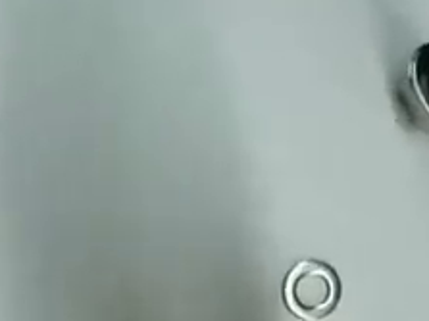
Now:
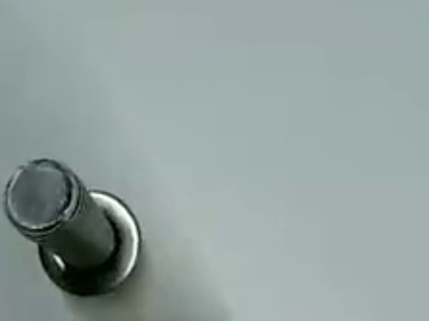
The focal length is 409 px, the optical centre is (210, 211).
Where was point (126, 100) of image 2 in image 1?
out of view
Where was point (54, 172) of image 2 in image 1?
out of view
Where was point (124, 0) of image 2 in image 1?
out of view
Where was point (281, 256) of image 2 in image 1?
out of view
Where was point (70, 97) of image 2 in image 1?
out of view
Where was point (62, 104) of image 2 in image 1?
out of view
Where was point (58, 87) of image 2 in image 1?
out of view
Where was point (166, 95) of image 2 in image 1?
out of view
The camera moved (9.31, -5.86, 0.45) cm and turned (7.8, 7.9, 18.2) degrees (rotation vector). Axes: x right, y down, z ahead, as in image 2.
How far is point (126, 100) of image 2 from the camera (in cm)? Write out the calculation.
Same point in image 1: out of view, so can't triangulate
Depth ≈ 16.7 cm
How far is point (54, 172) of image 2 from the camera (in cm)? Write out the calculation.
Same point in image 1: out of view, so can't triangulate
Depth ≈ 8.6 cm
